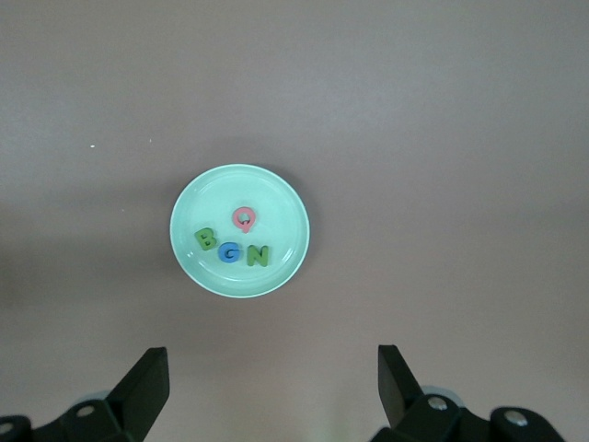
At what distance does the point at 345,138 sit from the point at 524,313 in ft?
1.375

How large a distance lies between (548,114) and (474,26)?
0.169m

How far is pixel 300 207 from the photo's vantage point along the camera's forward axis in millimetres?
507

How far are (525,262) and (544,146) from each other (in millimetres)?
182

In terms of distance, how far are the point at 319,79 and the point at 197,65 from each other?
0.547 feet

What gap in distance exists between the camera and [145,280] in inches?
21.43

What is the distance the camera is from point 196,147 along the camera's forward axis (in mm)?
503

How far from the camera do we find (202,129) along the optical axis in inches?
19.60

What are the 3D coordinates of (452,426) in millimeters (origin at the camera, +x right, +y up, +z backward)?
(42, -55, -94)

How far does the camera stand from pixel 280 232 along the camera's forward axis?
533 mm

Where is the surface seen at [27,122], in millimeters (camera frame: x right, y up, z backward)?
(-370, 138, -484)

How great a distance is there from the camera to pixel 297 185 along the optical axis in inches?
20.55

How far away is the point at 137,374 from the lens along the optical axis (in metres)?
0.124

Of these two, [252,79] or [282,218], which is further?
[282,218]

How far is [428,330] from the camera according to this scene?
23.10 inches

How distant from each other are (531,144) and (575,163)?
3.09 inches

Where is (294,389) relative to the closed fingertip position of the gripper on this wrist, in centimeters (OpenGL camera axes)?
(0.6, -22.4, -43.7)

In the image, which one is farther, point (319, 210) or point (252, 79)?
point (319, 210)

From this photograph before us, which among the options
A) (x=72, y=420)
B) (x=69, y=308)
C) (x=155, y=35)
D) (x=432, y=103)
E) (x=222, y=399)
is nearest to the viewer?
(x=72, y=420)

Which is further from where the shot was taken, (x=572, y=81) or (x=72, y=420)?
(x=572, y=81)

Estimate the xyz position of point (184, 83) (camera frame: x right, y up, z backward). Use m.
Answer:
(-0.153, 0.189, -0.483)

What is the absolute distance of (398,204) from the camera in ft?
1.756

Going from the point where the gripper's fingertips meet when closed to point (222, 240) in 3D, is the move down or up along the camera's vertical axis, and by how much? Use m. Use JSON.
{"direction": "up", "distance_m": 0.032}

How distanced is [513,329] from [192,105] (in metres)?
0.621

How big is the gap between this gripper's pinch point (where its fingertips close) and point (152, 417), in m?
0.055

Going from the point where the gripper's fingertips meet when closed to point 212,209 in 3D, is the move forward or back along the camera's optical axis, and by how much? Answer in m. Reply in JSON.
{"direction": "forward", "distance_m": 0.356}

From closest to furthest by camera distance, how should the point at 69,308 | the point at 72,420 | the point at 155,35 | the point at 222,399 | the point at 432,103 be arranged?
the point at 72,420, the point at 155,35, the point at 432,103, the point at 69,308, the point at 222,399
